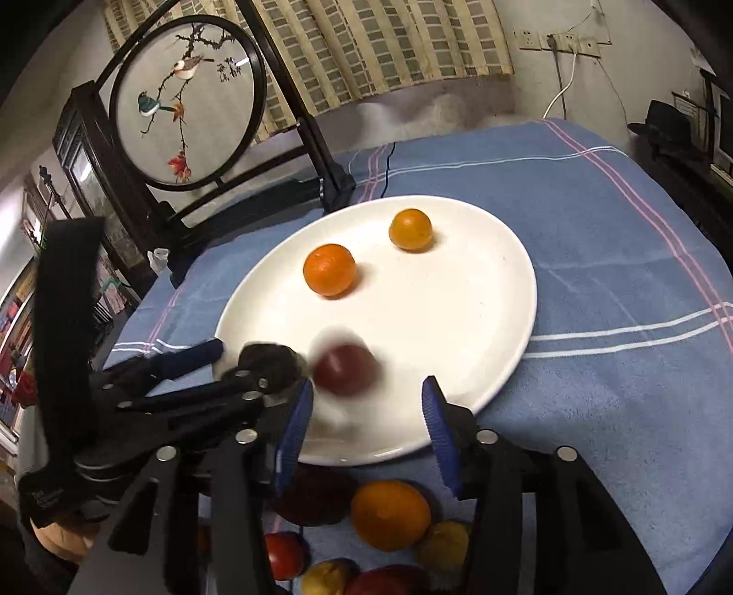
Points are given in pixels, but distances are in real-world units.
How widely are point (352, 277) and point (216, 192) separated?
1.030ft

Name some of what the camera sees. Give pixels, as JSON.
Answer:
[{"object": "round embroidered screen", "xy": [183, 99]}]

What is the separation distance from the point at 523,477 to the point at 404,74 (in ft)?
3.19

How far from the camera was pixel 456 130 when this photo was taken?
81.9 centimetres

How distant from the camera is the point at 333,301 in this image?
24.4 centimetres

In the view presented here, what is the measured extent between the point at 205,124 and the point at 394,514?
18.74 inches

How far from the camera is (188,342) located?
296 mm

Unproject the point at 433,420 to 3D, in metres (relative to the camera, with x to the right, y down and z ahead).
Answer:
(0.024, 0.040, 0.096)

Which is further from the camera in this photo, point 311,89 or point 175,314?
point 311,89

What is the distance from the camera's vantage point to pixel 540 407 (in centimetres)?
13.2

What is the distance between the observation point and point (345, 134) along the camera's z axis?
888mm

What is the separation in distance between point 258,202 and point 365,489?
1.343ft

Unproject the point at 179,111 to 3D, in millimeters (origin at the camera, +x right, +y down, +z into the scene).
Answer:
(-279, -295, 265)

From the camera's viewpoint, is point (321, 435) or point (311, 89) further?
point (311, 89)

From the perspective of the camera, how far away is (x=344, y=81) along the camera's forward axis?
691 millimetres

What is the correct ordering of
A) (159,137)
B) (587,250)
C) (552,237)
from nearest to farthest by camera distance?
1. (587,250)
2. (552,237)
3. (159,137)

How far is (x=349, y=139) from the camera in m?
0.90

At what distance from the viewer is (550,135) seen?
341 millimetres
